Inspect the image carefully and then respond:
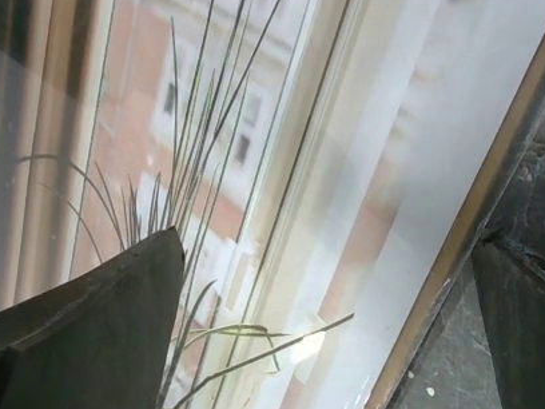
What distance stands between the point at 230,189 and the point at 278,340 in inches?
2.21

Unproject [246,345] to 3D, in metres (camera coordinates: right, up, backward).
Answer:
(-0.009, -0.052, -0.220)

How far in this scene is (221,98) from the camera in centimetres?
20.6

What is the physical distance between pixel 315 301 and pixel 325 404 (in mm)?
36

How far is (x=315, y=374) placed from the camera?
19.8 centimetres

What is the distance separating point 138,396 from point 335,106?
9.7 centimetres

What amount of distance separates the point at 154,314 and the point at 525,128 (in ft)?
0.317

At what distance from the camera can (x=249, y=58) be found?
19.3cm

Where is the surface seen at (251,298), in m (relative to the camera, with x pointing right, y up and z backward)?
(-0.007, -0.034, -0.213)

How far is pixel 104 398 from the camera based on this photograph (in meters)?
0.103

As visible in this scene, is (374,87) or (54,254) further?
(54,254)

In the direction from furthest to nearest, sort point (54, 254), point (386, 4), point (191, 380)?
1. point (54, 254)
2. point (191, 380)
3. point (386, 4)

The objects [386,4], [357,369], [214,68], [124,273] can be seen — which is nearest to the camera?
[124,273]

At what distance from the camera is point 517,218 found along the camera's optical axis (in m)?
0.141

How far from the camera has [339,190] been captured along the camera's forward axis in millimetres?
177

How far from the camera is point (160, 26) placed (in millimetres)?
222

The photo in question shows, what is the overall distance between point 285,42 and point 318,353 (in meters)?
0.103

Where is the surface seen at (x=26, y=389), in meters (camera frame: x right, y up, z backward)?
(-0.031, -0.023, -0.078)

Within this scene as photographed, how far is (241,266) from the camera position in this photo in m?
0.214

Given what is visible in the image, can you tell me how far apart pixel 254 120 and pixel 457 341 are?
3.77 inches

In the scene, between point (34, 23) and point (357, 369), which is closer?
point (357, 369)

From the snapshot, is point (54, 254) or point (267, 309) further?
point (54, 254)

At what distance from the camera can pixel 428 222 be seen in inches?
6.22
